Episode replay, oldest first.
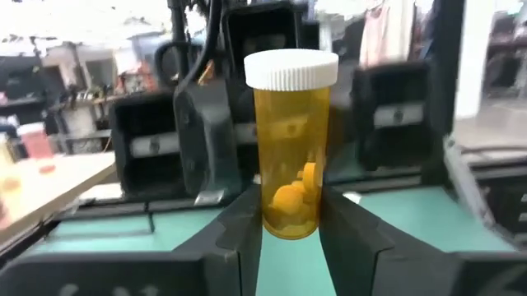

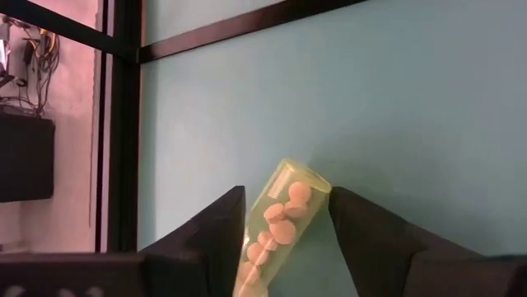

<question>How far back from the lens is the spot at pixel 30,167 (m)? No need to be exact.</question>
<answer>Around 1.9 m.</answer>
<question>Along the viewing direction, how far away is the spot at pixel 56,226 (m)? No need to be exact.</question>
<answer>It's roughly 2.0 m from the lens.</answer>
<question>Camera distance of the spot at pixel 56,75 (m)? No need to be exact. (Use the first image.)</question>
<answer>Maybe 3.4 m.</answer>
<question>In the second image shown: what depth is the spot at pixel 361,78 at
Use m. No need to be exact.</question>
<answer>The spot at pixel 361,78 sits about 0.1 m away.</answer>
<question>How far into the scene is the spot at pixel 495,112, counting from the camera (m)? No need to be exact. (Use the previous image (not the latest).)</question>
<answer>The camera is 3.7 m from the spot at pixel 495,112.</answer>
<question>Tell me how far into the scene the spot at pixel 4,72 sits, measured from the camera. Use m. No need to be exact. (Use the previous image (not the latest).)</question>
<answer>It's about 3.0 m away.</answer>
